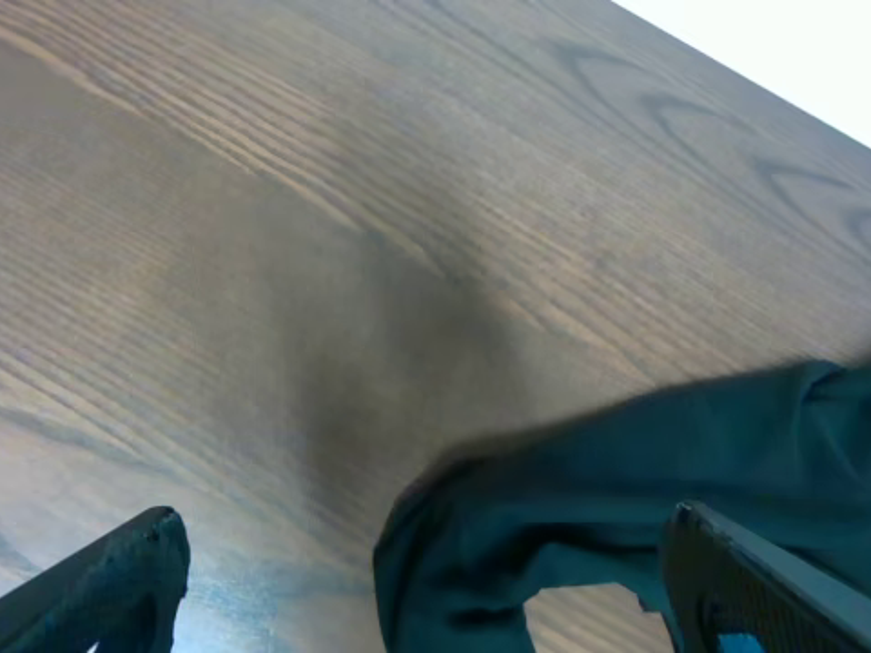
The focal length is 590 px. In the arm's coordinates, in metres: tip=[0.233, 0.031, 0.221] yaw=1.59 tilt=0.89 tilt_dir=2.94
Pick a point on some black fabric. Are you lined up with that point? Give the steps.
Black fabric: pixel (841, 456)
Going straight down, the gripper lands at: (302, 564)
Offset right in the picture ≈ 0.336 m
Offset up in the picture ≈ 0.071 m
Picture right, in the arm's axes = (cos(yaw), sin(yaw)) = (cos(1.59), sin(1.59)) = (-0.019, 1.000)
Picture up, in the arm's axes = (-sin(yaw), cos(yaw)) = (-1.000, -0.019)
Move = offset right × picture right + offset up × picture up = 0.336 × (-0.019, 1.000) + 0.071 × (-1.000, -0.019) = (-0.077, 0.335) m
New position = tip + move = (0.233, 0.031) + (-0.077, 0.335) = (0.156, 0.366) m
Length of the move = √((-0.077)² + 0.335²) = 0.344 m
Lined up (within 0.02 m)? 0.344 ≥ 0.02, so no
